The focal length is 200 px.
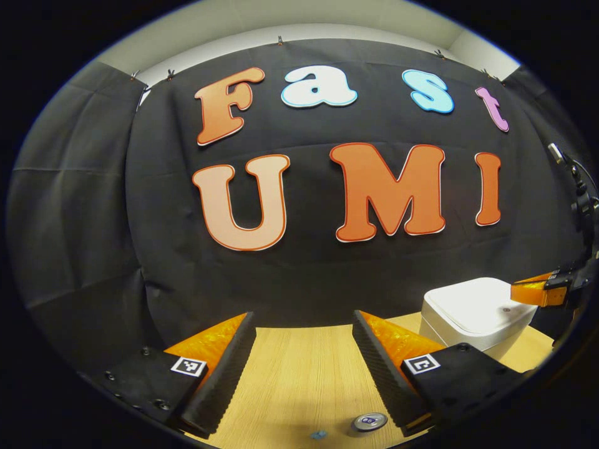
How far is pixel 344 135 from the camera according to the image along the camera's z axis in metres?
0.425

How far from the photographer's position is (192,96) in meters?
0.436

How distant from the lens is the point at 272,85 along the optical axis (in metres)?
0.422

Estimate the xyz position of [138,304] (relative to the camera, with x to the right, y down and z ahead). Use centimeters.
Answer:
(-42.6, 23.5, 35.8)

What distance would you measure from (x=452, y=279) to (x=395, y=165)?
1.437 ft

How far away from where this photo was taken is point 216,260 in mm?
494

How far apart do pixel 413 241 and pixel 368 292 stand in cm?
19.6

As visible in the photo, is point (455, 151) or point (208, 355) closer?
point (208, 355)

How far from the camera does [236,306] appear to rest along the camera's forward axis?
0.508 meters

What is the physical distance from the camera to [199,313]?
48.7 centimetres

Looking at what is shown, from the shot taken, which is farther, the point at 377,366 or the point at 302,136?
the point at 302,136

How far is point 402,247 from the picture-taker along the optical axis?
46.3 cm

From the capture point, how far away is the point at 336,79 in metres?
0.405

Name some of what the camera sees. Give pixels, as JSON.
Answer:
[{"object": "garbage bin", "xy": [480, 312]}, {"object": "pop can", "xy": [369, 422]}, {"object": "small blue scrap", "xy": [318, 434]}, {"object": "black cloth wall", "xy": [88, 218]}]

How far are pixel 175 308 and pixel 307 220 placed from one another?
18.46 inches

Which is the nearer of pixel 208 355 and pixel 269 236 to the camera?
pixel 208 355

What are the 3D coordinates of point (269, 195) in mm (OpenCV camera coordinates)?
(-71, -77, 461)

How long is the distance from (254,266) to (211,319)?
0.254 m
